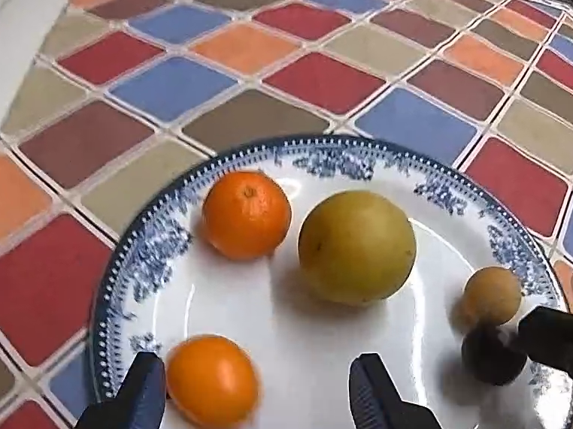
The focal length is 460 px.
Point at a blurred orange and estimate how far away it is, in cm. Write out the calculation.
Pixel: (211, 381)
Opposite edges: (184, 341), (243, 424)
Span in the image = √((243 − 184)² + (424 − 341)²) = 102 px
Real span ≈ 3.7 cm
Depth = focal length × real span ÷ span in the image = 460 × 3.7 ÷ 102 = 16.7 cm
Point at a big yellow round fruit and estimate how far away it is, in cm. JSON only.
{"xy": [356, 246], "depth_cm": 17.3}
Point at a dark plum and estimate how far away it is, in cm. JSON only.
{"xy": [492, 356], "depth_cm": 16.2}
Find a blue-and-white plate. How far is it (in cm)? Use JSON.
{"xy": [111, 307], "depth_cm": 18.5}
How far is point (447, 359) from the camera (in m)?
0.186
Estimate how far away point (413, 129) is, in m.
0.284
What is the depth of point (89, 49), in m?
0.339
